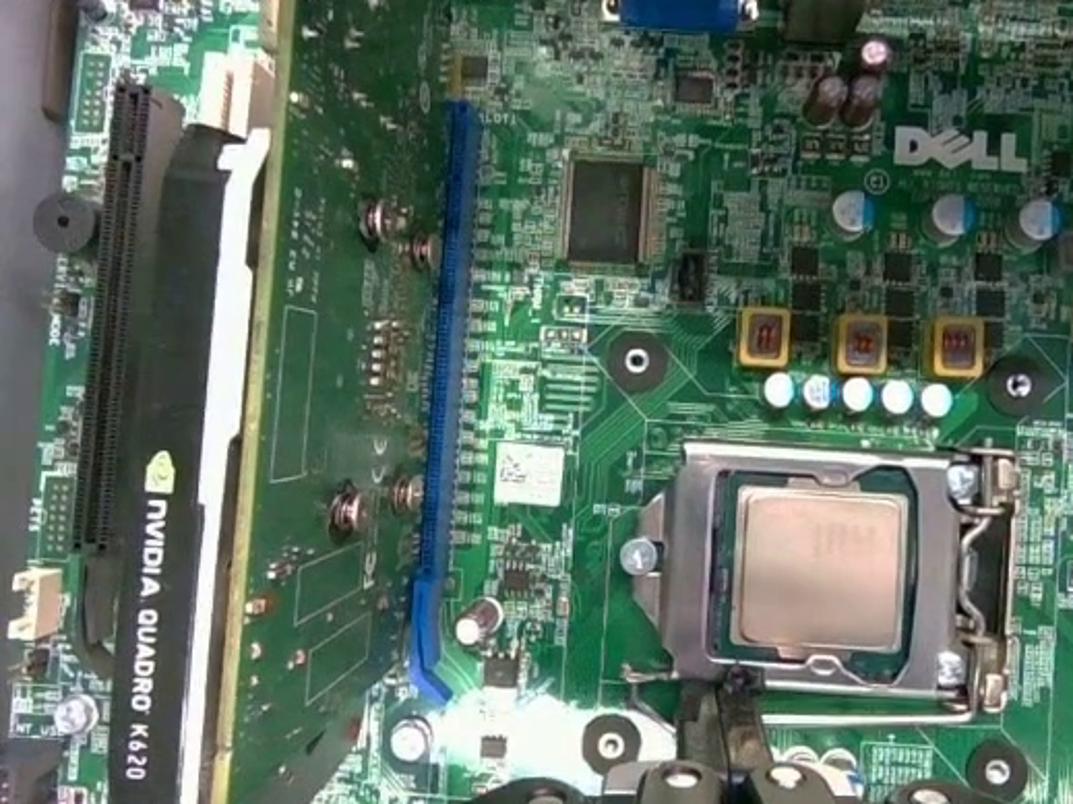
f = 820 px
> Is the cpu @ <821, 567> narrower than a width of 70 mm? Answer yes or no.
yes
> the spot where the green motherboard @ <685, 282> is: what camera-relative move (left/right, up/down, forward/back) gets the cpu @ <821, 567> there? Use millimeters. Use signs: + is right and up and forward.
-26, +54, +3
